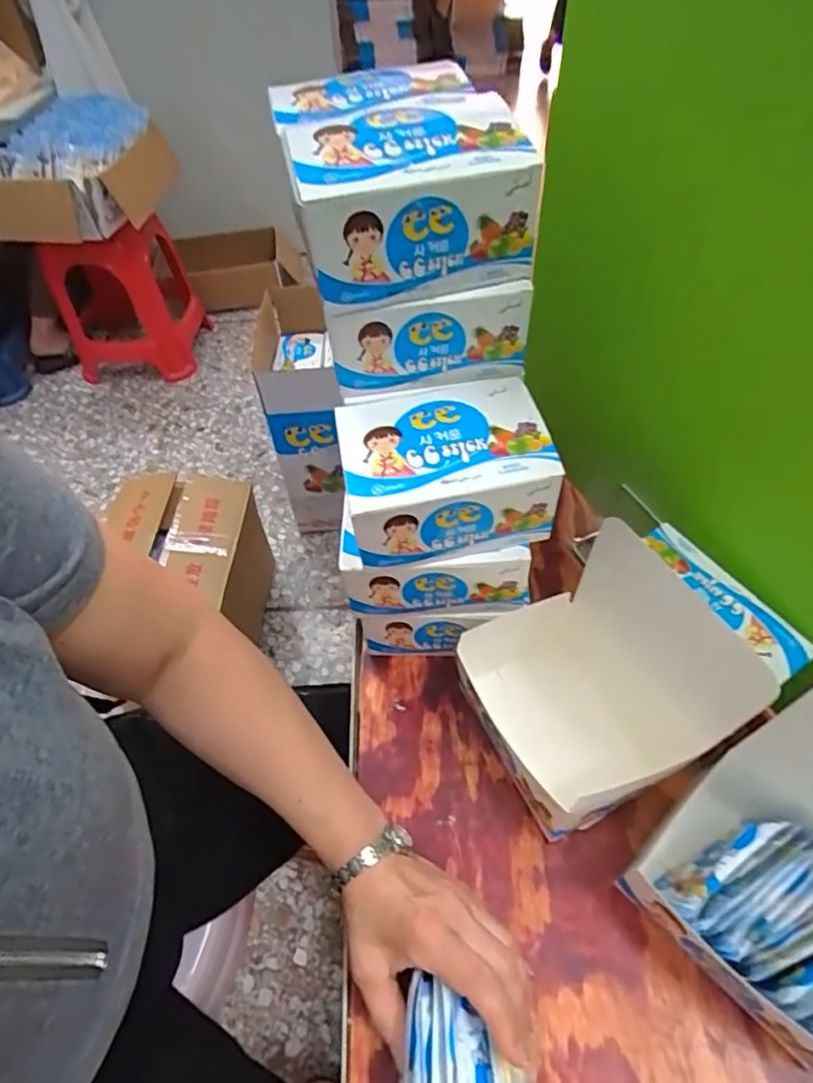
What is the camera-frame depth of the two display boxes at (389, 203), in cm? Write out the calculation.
Opposite edges: (289, 184), (540, 184)
True size parallel to the image plane ≈ 17.7 cm
Size in pixels = 540 - 289 = 251 px
Focal length ≈ 580 px
Depth = focal length · true size / size in pixels = 580 · 17.7 / 251 = 40.9 cm
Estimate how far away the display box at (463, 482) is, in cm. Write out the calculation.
Opposite edges: (345, 493), (559, 455)
True size parallel to the image plane ≈ 15.9 cm
Size in pixels = √((559 - 345)² + (493 - 455)²) = 217 px
Depth = focal length · true size / size in pixels = 580 · 15.9 / 217 = 42.5 cm
